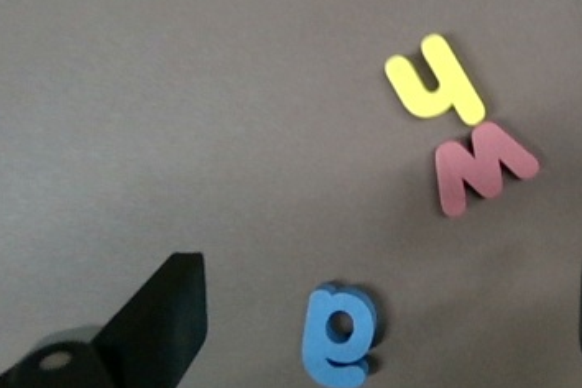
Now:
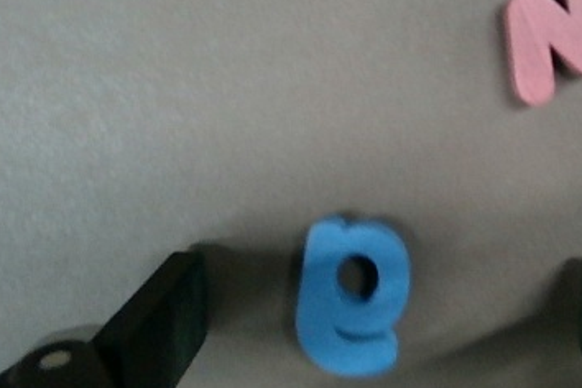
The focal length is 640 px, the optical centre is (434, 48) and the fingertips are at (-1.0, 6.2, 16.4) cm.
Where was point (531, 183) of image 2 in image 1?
[454, 266]
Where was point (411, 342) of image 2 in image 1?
[377, 368]
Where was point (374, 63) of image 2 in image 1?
[351, 185]
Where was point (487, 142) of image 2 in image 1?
[426, 238]
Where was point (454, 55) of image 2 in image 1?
[403, 181]
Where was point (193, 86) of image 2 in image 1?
[238, 198]
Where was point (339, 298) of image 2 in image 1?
[329, 339]
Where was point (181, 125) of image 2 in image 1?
[232, 224]
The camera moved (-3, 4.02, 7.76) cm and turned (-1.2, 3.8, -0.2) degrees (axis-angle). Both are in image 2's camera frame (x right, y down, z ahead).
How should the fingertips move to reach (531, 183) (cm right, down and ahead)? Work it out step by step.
In image 1: (454, 266)
Lens distortion: small
Corrected for the turn = (454, 266) rotated by (1.2, -3.8, 0.2) degrees = (411, 251)
Shift in x = 411 - 531 = -120 px
Pixels from centre = 411 - 434 = -23 px
Depth = (focal length * move right - pixels from centre * move ahead) / shift = (640 * (-3) - (-23) * 7.76) / (-120) = (-1920 - (-178.48)) / (-120) = -1741.52 / (-120) = 14.5 cm
Right of the camera = (x - centre x) * depth / focal length = (531 - 434) * 14.5 / 640 = 2.2 cm
Down from the camera = (y - centre y) * depth / focal length = (183 - 48) * 14.5 / 640 = 3.1 cm
Offset = (right, down, depth) - fingertips = (2.2, 3.1, 14.5) - (-1.0, 6.2, 16.4) = (3.2, -3.1, -1.9) cm
Between the fingers? no
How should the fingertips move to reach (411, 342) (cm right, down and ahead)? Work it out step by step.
In image 1: (377, 368)
Lens distortion: small
Corrected for the turn = (377, 368) rotated by (1.2, -3.8, 0.2) degrees = (334, 354)
Shift in x = 334 - 411 = -77 px
Pixels from centre = 334 - 434 = -100 px
Depth = (focal length * move right - pixels from centre * move ahead) / shift = (640 * (-3) - (-100) * 7.76) / (-77) = (-1920 - (-776)) / (-77) = -1144 / (-77) = 14.9 cm
Right of the camera = (x - centre x) * depth / focal length = (411 - 434) * 14.9 / 640 = -0.5 cm
Down from the camera = (y - centre y) * depth / focal length = (342 - 48) * 14.9 / 640 = 6.8 cm
Offset = (right, down, depth) - fingertips = (-0.5, 6.8, 14.9) - (-1.0, 6.2, 16.4) = (0.5, 0.6, -1.5) cm
Between the fingers? yes
